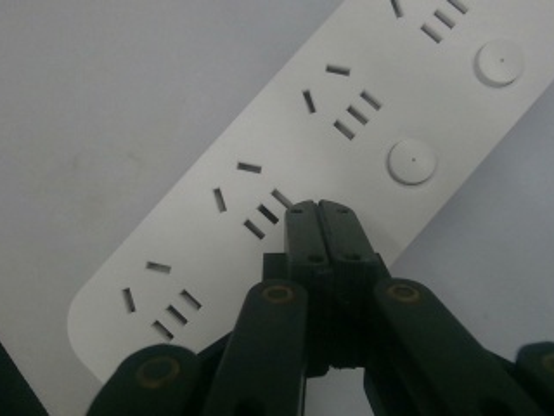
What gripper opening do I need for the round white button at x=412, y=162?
14 millimetres

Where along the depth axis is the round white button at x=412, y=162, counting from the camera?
116 millimetres

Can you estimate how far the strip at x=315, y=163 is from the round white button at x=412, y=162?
30 millimetres

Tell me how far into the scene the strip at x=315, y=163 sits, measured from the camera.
118 millimetres

